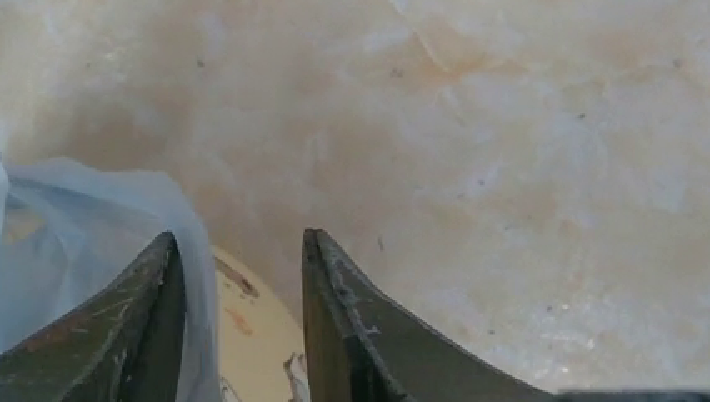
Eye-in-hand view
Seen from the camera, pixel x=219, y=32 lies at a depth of 0.363 m.
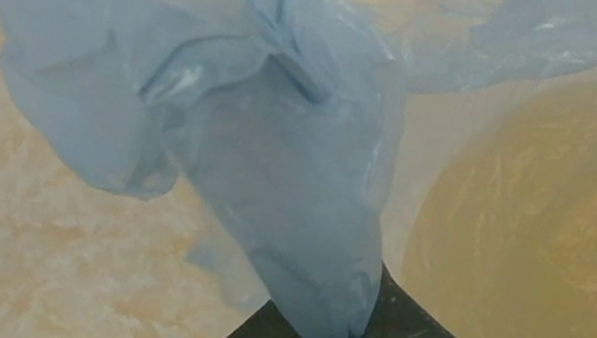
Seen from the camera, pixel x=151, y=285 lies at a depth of 0.487 m.
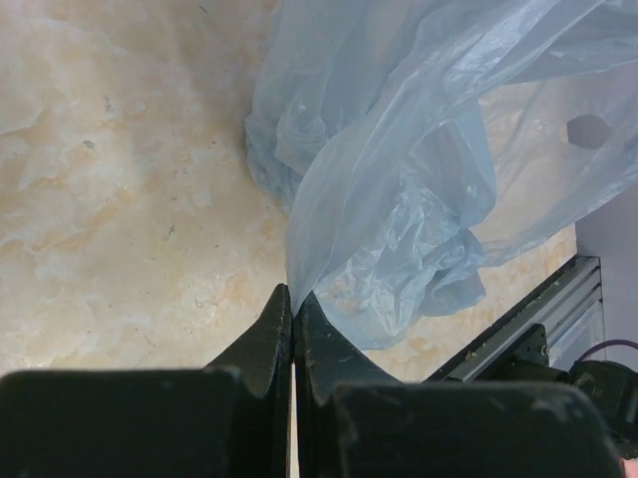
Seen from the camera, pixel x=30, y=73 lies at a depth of 0.214 m.
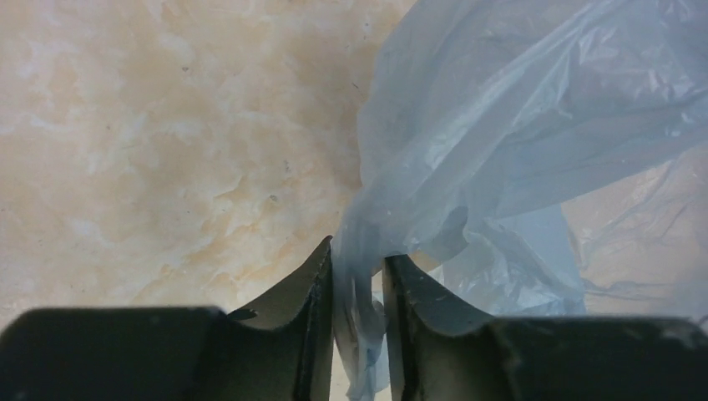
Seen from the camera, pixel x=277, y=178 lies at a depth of 0.275 m.
